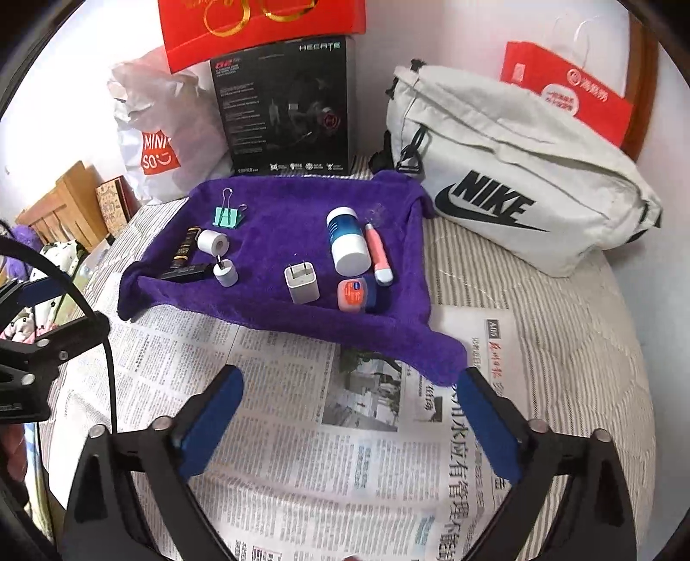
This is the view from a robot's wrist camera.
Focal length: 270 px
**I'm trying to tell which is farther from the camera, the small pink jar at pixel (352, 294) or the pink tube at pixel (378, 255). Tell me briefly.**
The pink tube, it's more distant.

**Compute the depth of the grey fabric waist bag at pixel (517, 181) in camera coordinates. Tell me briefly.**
228 mm.

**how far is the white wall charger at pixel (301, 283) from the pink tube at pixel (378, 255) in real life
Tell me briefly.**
Somewhere around 89 mm.

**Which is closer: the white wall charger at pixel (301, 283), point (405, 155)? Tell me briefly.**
That would be the white wall charger at pixel (301, 283).

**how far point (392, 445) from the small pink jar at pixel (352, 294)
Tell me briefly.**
It comes to 132 mm.

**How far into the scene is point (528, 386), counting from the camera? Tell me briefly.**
Approximately 197 mm.

